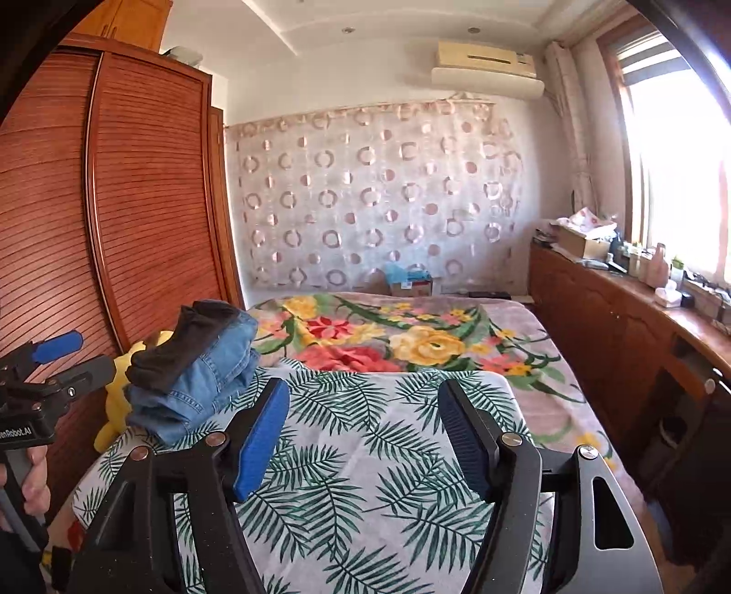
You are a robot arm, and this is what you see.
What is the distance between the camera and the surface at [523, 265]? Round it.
I'd estimate 2.0 metres.
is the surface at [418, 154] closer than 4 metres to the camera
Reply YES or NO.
YES.
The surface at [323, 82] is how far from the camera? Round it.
Maybe 1.7 metres.
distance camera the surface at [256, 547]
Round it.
0.2 metres.
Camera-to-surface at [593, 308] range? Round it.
It's about 1.1 metres away.
